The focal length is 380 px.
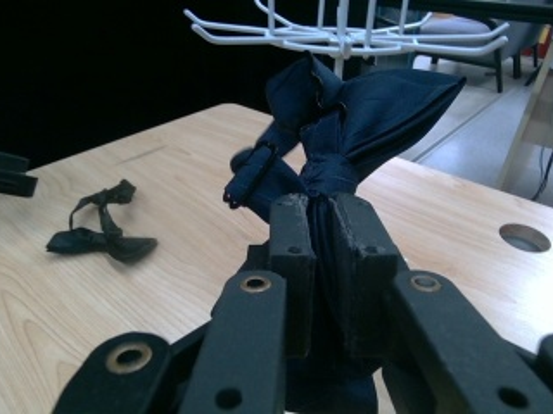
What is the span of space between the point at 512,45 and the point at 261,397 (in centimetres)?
375.9

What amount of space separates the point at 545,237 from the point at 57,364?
471mm

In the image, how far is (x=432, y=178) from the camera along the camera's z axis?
49.5 cm

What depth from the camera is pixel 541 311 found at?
311 mm

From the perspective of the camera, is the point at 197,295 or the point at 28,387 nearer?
the point at 28,387

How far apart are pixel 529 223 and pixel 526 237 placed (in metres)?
0.021

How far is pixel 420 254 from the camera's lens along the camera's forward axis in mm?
371

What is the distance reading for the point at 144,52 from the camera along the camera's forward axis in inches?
46.08

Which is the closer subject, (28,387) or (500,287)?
(28,387)

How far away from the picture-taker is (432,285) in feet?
0.229

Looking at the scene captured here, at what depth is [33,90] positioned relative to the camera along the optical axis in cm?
96.6

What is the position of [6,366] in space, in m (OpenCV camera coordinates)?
(-0.196, 0.116, 0.276)

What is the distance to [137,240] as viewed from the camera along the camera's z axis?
37.8 cm

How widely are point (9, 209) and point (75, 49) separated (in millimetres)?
745

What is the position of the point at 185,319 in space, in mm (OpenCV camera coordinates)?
(-74, 93, 309)

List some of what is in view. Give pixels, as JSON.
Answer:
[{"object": "dark bow tie", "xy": [346, 121]}]

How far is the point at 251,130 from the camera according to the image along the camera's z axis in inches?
24.70

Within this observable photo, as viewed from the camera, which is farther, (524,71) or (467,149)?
(524,71)
